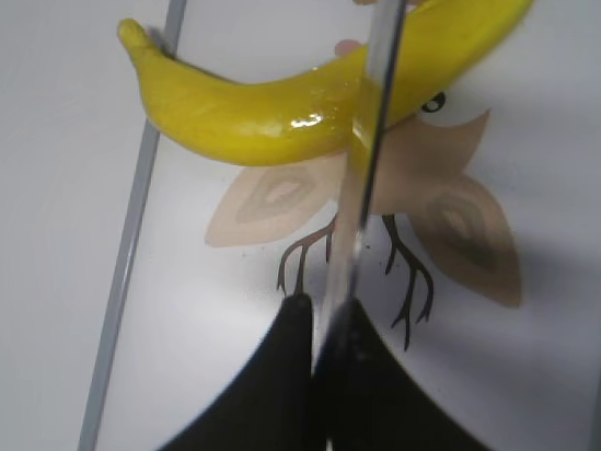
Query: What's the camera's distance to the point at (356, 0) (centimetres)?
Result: Depth: 24.2 cm.
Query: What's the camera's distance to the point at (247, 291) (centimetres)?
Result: Depth: 24.6 cm.
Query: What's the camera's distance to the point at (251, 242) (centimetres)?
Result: Depth: 24.6 cm.
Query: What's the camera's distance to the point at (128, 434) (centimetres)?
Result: Depth: 25.2 cm.
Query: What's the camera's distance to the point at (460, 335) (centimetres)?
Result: Depth: 23.5 cm.
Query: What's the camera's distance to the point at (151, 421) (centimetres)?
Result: Depth: 25.1 cm.
